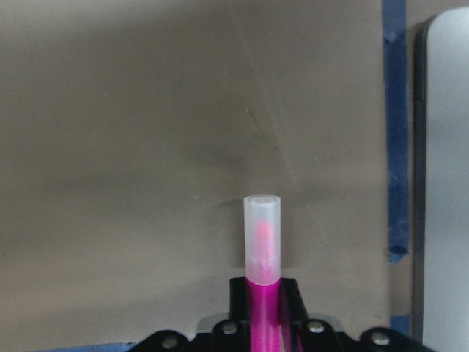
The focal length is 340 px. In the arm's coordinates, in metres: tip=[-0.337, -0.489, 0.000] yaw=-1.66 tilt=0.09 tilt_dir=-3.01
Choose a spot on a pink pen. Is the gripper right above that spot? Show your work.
Pink pen: pixel (261, 208)
Where the gripper would land: (262, 299)
Gap right in the image: about -0.001 m
Gap up in the image: about 0.047 m
Image right, in the arm's axes = (cos(yaw), sin(yaw)) = (cos(-1.66), sin(-1.66)) = (-0.089, -0.996)
Image up, in the arm's axes = (-sin(yaw), cos(yaw)) = (0.996, -0.089)
Move = gap right * image right + gap up * image up = -0.001 * (-0.089, -0.996) + 0.047 * (0.996, -0.089) = (0.047, -0.003) m
Goal = tip + move = (-0.337, -0.489) + (0.047, -0.003) = (-0.290, -0.492) m
Length of the move = sqrt(0.047^2 + (-0.003)^2) = 0.047 m
Lined up (within 0.02 m)? 0.047 >= 0.02, so no
